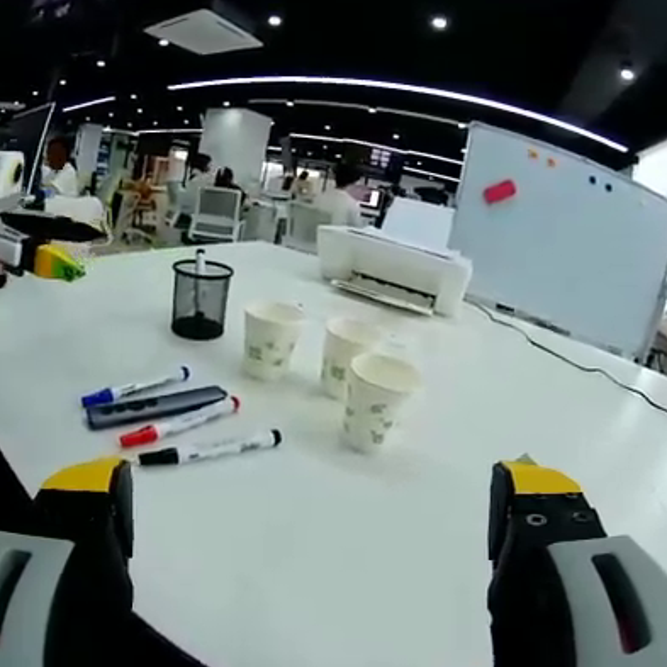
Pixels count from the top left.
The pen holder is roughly 7.6 cm across.
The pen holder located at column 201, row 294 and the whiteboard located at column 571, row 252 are 116.0 cm apart.
